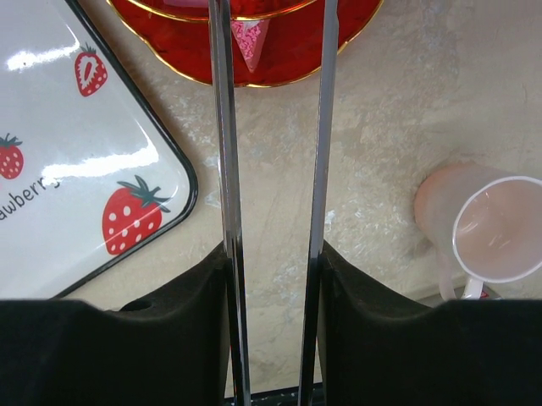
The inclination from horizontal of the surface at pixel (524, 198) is 86 degrees.
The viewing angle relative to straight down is 15 degrees.
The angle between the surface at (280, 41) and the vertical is 86 degrees.
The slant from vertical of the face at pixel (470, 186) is 1 degree.
